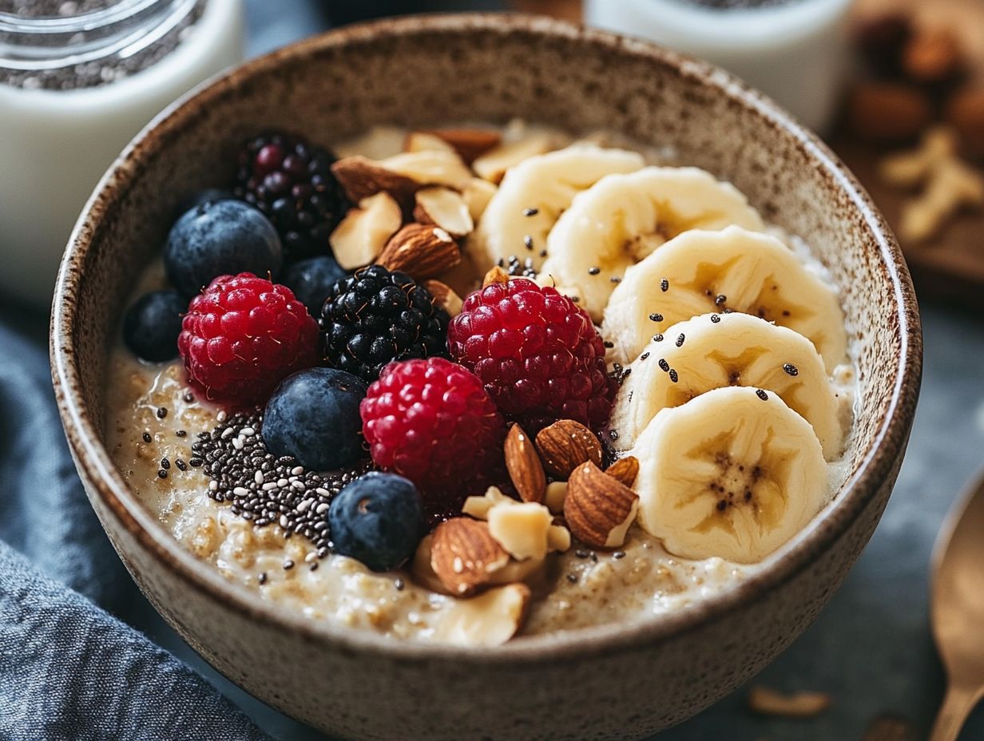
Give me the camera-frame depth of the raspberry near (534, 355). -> 25.6 cm
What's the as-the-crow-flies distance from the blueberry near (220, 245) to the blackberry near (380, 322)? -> 3.3 cm
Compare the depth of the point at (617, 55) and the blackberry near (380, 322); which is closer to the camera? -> The blackberry near (380, 322)
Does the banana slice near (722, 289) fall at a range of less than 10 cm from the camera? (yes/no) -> No
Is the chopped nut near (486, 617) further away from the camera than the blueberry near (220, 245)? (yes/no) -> No
